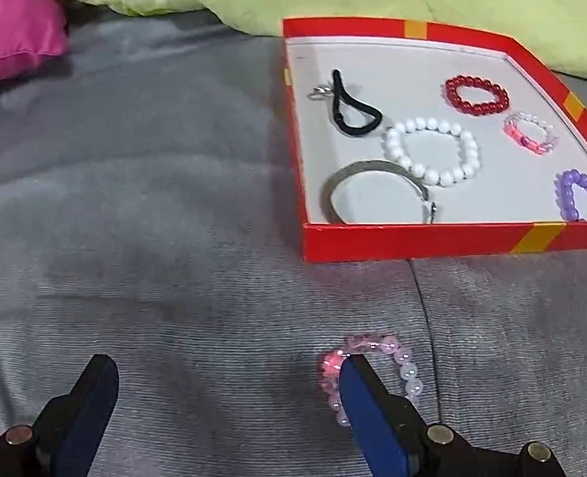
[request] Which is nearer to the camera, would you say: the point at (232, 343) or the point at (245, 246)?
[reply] the point at (232, 343)
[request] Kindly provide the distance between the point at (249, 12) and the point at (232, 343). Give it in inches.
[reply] roughly 13.4 inches
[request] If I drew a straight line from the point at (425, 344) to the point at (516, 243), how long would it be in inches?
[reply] roughly 3.2 inches
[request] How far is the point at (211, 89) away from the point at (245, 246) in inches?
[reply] roughly 6.9 inches
